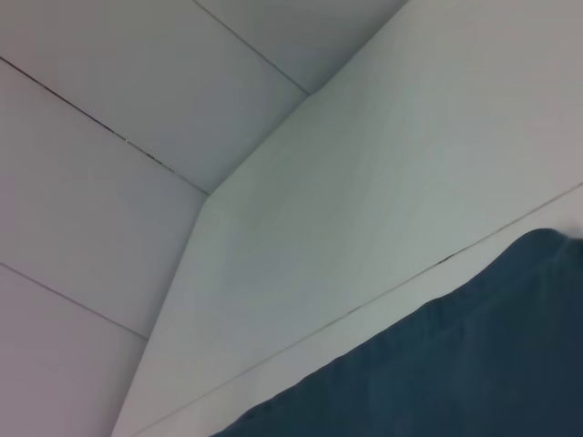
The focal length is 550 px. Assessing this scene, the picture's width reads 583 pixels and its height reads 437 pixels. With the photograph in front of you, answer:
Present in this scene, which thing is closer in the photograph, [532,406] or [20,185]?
[532,406]

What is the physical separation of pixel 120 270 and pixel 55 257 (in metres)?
0.125

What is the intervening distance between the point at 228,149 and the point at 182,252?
0.244 metres

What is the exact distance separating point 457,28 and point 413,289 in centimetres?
38.3

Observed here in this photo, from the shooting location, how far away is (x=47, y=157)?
1.065 m

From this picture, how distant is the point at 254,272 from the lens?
782 millimetres

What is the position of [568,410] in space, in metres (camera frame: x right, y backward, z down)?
(0.142, -0.290, 0.099)

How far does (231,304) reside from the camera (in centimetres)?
78.8

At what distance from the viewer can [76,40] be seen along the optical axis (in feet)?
3.359

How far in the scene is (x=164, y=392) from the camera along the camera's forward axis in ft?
2.671

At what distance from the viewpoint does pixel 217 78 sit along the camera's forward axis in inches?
42.00

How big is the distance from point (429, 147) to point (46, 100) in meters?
0.839

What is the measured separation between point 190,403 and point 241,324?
0.388 feet

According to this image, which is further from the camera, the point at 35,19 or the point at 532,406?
the point at 35,19

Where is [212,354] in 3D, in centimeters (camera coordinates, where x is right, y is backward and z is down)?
(-11.2, -74.1, 17.9)

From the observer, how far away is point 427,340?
0.409 m

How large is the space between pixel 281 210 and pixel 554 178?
0.484 meters

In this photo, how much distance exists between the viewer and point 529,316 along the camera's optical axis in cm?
34.4

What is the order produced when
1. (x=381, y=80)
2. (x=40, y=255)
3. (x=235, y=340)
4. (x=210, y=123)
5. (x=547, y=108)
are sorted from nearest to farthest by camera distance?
(x=547, y=108) < (x=235, y=340) < (x=381, y=80) < (x=40, y=255) < (x=210, y=123)

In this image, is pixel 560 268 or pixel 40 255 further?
pixel 40 255

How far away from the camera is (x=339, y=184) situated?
71.2 centimetres

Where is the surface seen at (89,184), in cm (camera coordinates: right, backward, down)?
(-41.1, -110.5, -7.3)

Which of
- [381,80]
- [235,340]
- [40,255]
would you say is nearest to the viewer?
[235,340]
